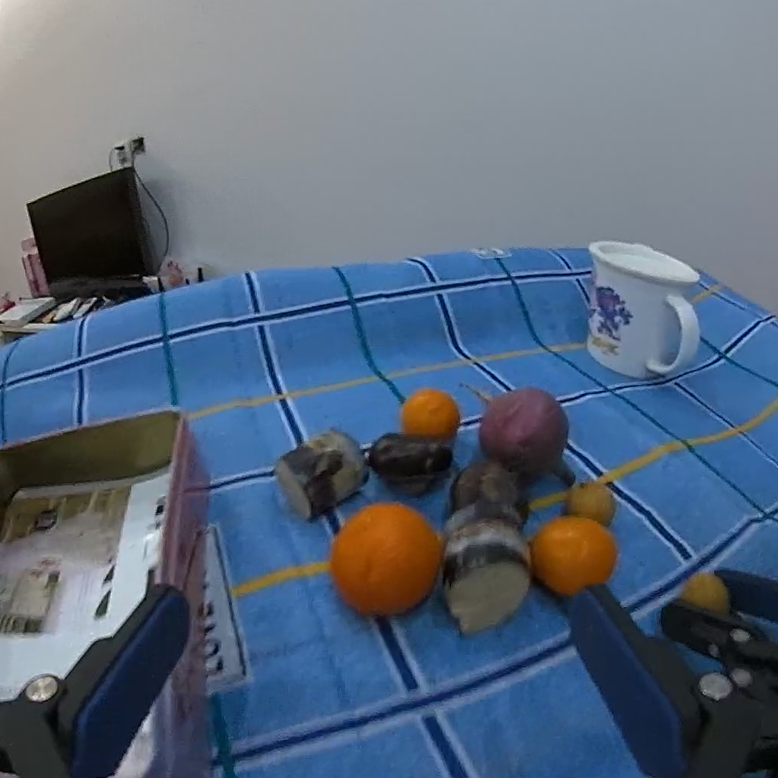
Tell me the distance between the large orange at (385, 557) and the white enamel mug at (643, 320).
28.6 cm
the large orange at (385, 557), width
4.7 cm
